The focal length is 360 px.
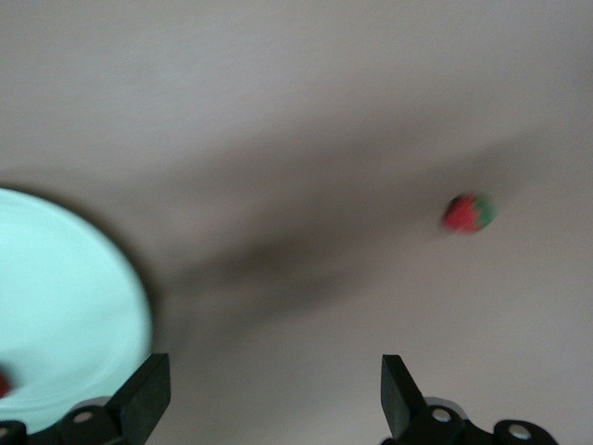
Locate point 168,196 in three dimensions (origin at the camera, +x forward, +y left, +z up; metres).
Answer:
(0.265, 0.097, 0.022)

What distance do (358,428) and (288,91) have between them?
1.061ft

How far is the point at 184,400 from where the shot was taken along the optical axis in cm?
31.4

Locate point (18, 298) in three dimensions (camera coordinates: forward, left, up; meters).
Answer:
(0.260, 0.205, -0.052)

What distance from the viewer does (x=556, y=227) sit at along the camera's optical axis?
1.099 feet

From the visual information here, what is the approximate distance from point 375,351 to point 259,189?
0.617 feet

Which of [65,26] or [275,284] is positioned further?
[275,284]

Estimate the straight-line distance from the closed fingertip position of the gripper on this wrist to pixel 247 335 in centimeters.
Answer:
15.1

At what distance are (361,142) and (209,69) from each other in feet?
0.403

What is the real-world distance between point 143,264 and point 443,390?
31.4 centimetres

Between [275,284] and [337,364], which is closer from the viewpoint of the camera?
[275,284]

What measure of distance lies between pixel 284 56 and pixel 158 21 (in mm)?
85

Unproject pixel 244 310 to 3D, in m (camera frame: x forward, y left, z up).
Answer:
(0.301, 0.046, -0.070)

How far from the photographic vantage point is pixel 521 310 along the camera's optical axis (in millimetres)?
355

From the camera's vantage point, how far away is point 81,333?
273mm

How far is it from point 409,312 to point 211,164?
21.9cm

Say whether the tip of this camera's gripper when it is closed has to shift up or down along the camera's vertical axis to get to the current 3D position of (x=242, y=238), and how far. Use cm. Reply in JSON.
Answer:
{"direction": "up", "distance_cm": 5.3}

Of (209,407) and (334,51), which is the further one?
(209,407)

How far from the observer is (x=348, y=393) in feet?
1.128

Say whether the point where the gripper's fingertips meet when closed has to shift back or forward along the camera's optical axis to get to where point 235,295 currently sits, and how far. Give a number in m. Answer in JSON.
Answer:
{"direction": "forward", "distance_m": 0.131}

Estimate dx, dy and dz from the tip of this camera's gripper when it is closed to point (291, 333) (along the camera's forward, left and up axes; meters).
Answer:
(0.151, -0.003, -0.031)

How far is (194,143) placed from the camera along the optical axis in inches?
10.17

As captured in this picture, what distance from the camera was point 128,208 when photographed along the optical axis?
0.262 meters

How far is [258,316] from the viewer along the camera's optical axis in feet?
1.000

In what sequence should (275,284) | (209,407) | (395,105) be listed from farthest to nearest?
(209,407) > (275,284) > (395,105)

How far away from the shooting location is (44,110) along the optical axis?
0.236 m

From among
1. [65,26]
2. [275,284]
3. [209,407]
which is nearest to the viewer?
[65,26]
